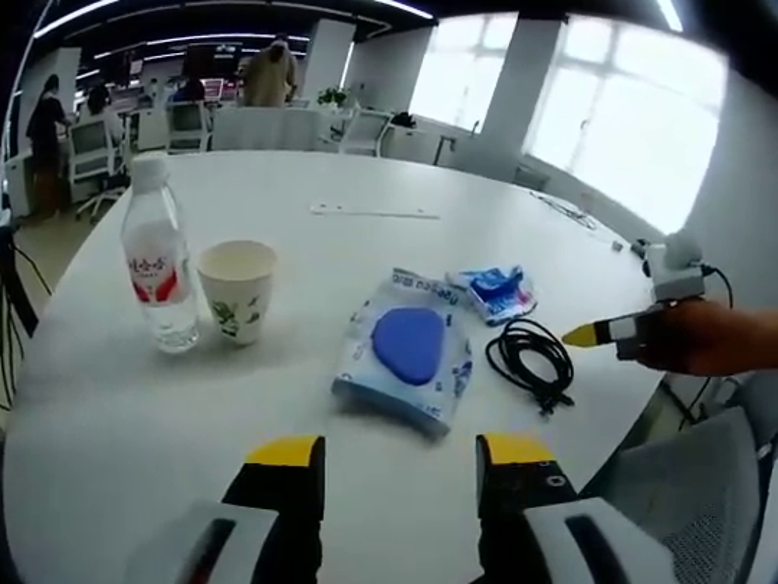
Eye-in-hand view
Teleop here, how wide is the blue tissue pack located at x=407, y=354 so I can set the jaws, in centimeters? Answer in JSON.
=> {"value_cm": 13.3}
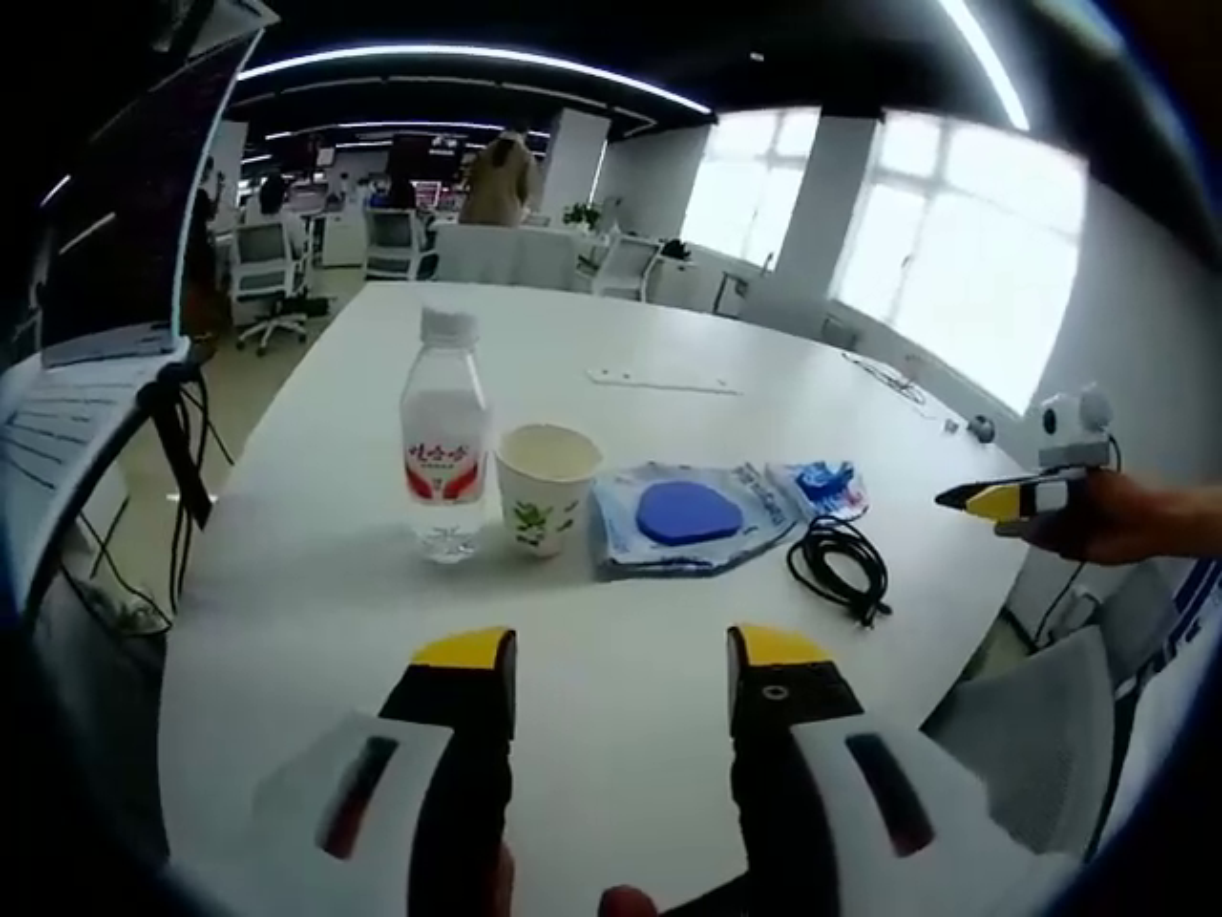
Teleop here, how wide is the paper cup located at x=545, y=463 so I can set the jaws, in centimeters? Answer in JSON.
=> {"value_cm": 5.9}
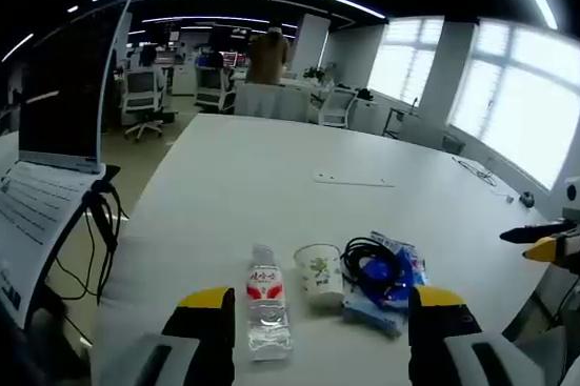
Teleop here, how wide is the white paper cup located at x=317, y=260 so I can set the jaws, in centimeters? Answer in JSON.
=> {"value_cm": 5.3}
